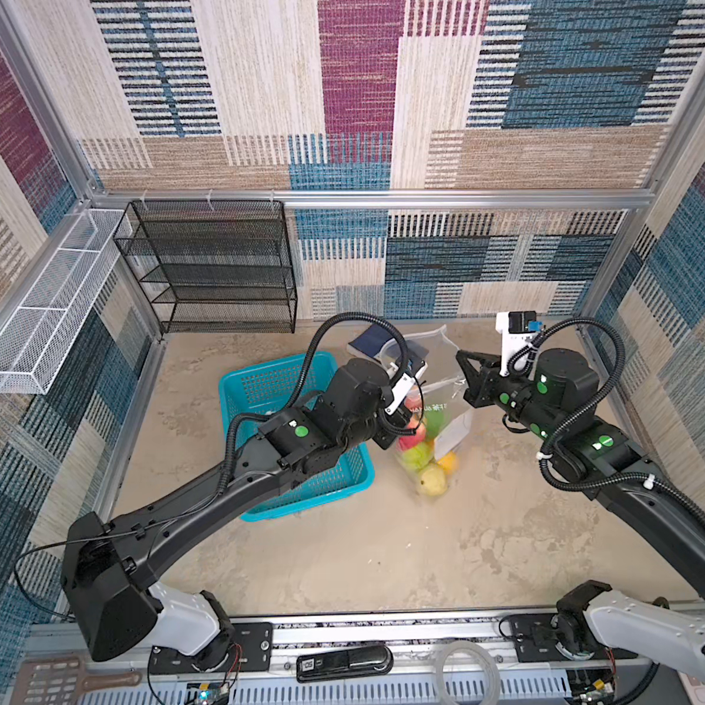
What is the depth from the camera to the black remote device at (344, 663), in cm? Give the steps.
Edge pixels: (296, 669), (393, 657)
True size ~ 15.5 cm
Apparent size = sqrt((393 - 296)**2 + (669 - 657)**2) = 98 px
Focal length ~ 450 px
Depth = focal length * true size / apparent size = 450 * 15.5 / 98 = 71.2 cm
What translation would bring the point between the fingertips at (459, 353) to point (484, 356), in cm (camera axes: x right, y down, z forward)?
2.1, 0.6, -6.9
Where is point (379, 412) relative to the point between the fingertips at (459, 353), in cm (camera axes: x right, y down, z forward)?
-13.5, 8.5, -9.7
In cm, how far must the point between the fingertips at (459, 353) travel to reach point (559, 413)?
21.1
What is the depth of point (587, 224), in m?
1.046
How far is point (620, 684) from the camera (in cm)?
71.7
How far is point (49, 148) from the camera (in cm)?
84.2
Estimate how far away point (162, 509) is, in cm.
44.2
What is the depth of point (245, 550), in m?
0.862
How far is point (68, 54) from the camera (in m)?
0.757
